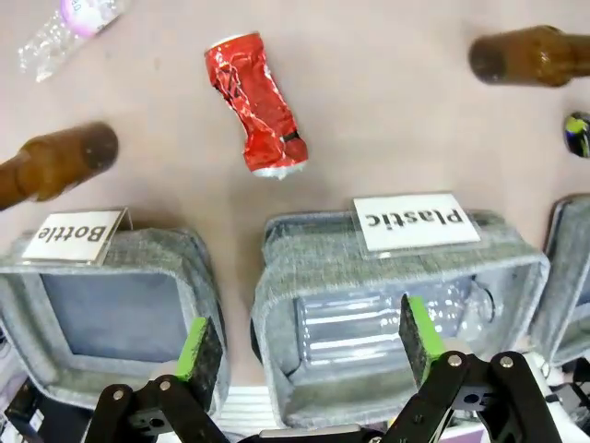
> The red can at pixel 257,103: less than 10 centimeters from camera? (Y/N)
N.
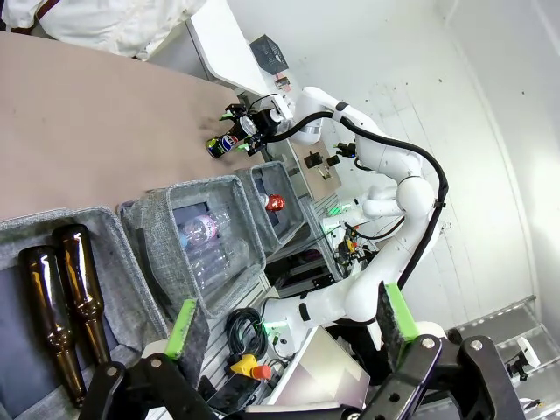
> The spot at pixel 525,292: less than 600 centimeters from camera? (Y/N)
Y.
